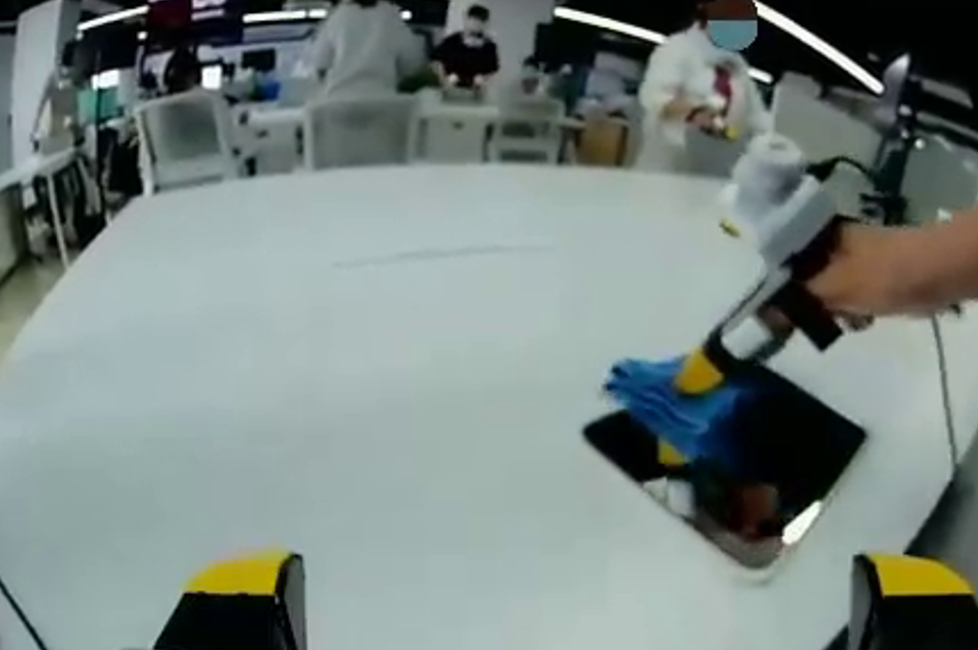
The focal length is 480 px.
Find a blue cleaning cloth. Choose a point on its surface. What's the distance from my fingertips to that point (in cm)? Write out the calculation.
Where the fingertips would meet: at (552, 531), depth ≈ 12.4 cm
Blue cleaning cloth: at (699, 421), depth ≈ 35.0 cm
Ahead = object depth − fingertip depth = 35.0 − 12.4 = 22.6 cm
Right of the fingertips ≈ 10.6 cm
Down from the fingertips ≈ 0.6 cm
Total distance = √(ahead² + right² + down²) = √(22.6² + 10.6² + 0.6²) = 25.0 cm
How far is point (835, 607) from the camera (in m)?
0.230
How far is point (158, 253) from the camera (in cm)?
53.0
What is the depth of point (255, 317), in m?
0.421
